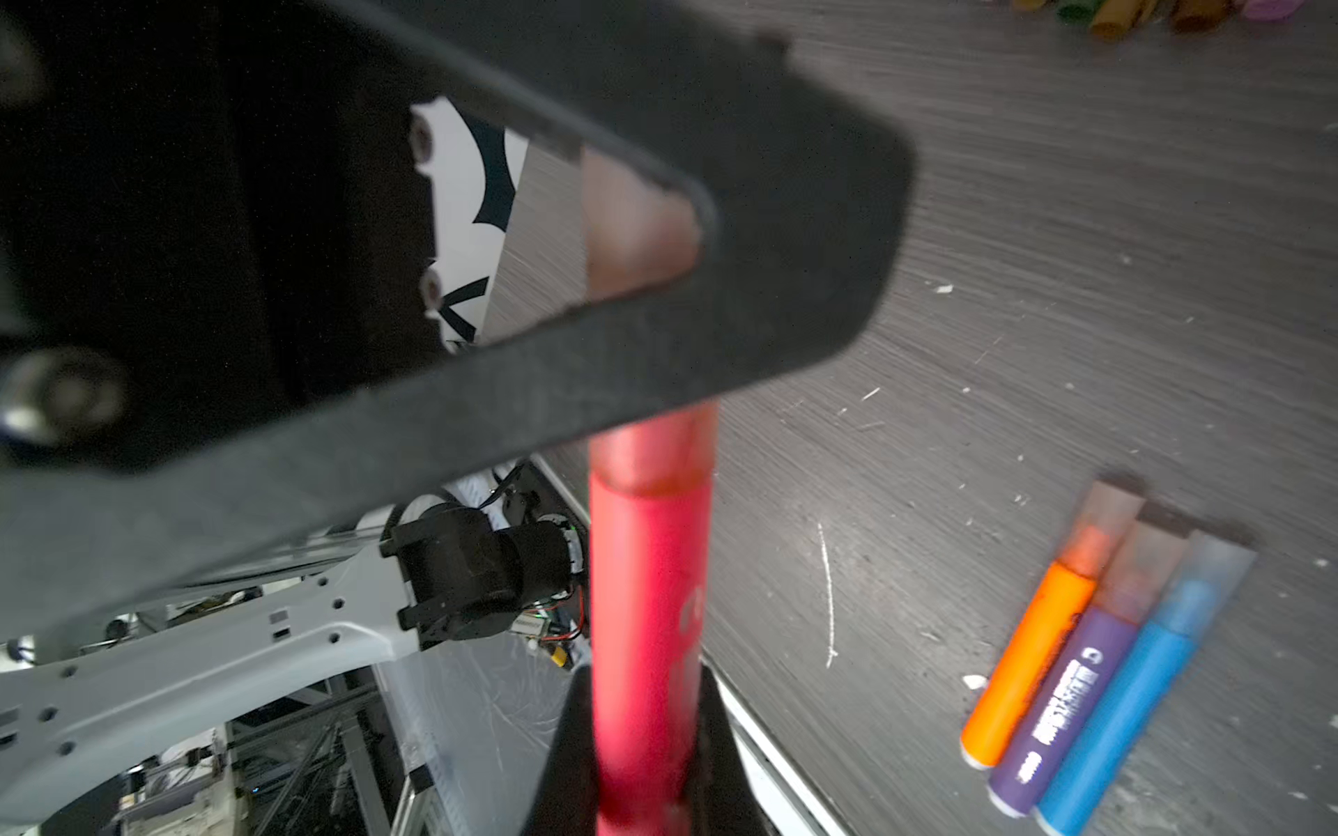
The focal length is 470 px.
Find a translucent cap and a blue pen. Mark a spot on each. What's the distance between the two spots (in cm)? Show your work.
Translucent cap: at (1150, 552), depth: about 17.6 cm
Blue pen: at (1173, 642), depth: about 17.2 cm
Difference across the image: about 3.0 cm
Depth difference = 17.6 - 17.2 = 0.4 cm
Total distance = sqrt(difference across the image^2 + depth difference^2) = sqrt(3.0^2 + 0.4^2) = 3.0 cm
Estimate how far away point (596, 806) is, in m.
0.062
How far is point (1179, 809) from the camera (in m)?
0.181
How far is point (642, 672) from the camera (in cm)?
6.1
